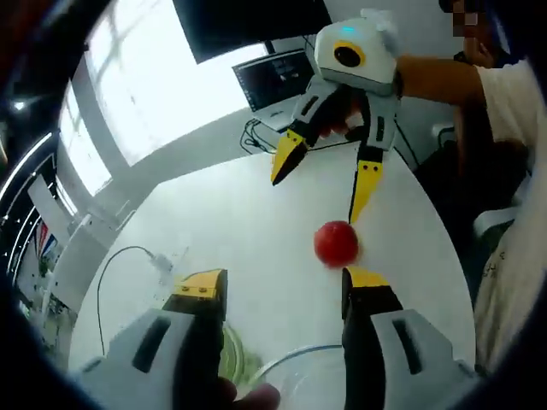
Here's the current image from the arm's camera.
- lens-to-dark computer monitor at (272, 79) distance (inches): 26.0
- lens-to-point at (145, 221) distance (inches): 24.2
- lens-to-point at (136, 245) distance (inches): 19.3
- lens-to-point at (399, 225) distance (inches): 10.5
